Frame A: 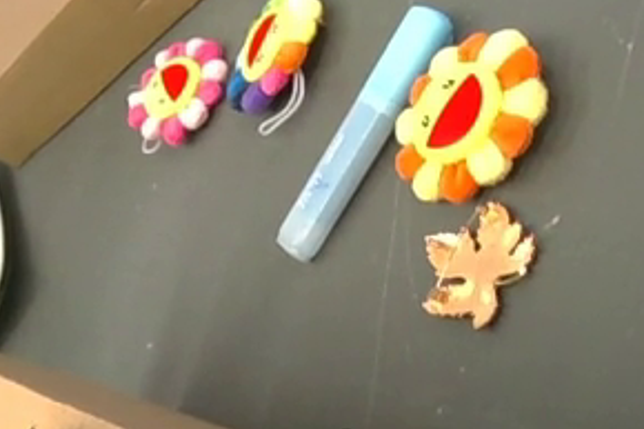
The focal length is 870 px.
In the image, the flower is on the right.
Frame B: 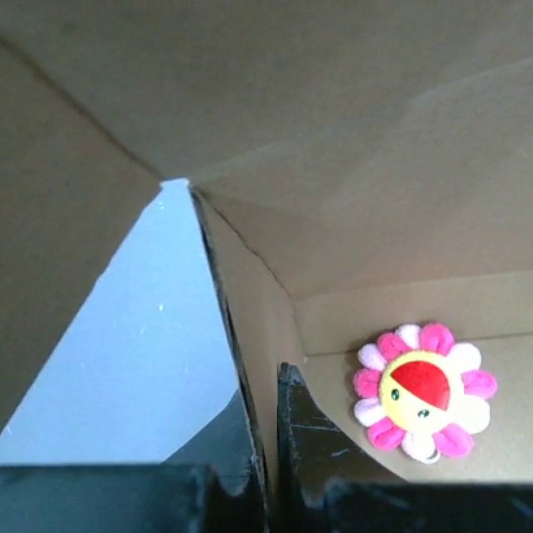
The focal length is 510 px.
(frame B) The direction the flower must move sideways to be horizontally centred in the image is left.
